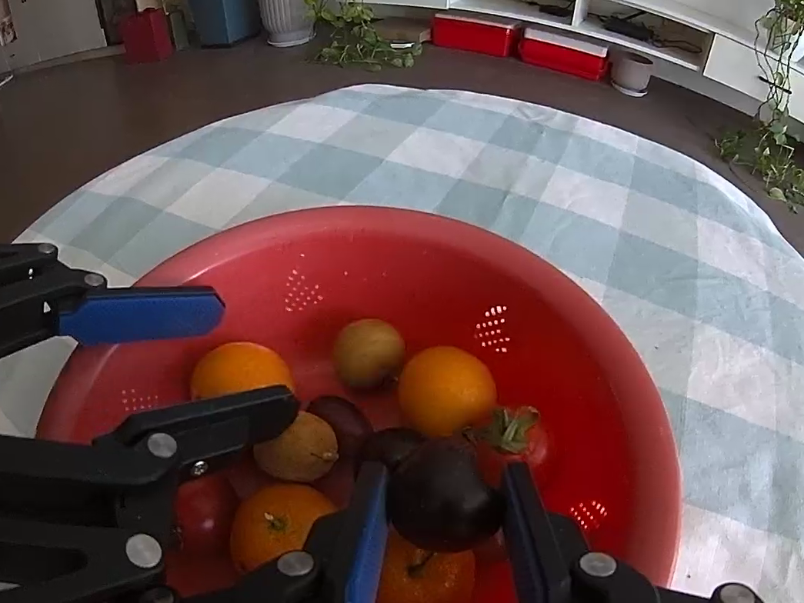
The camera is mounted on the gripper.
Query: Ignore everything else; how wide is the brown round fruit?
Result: about 0.028 m
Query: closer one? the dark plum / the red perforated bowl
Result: the dark plum
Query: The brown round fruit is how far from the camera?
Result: about 0.178 m
